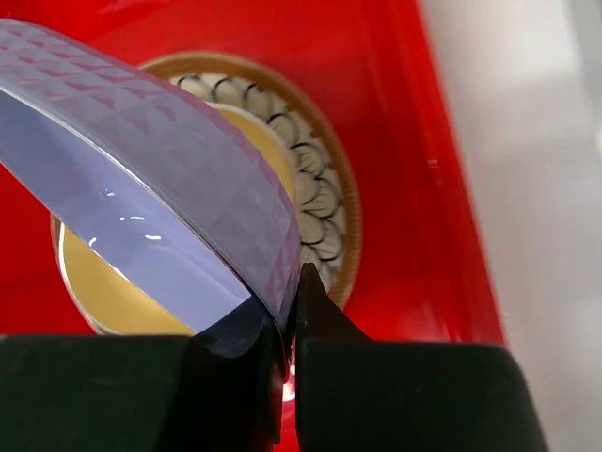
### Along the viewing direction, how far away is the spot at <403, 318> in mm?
Roughly 242 mm.

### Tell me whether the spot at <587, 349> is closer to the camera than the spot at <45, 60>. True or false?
False.

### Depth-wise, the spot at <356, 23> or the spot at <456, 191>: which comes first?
The spot at <456, 191>.

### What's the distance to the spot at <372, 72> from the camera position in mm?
Roughly 231 mm.

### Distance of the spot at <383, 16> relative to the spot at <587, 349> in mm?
Roughly 241 mm.

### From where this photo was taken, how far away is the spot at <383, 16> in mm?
Roughly 223 mm.

